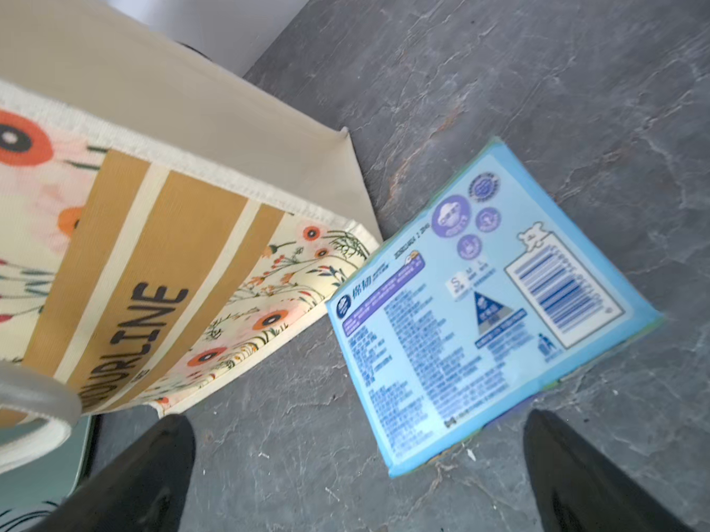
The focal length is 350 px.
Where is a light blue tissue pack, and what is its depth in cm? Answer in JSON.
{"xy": [489, 301], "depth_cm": 15.5}
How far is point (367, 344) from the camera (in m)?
0.193
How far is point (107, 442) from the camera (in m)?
0.541
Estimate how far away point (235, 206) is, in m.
0.206
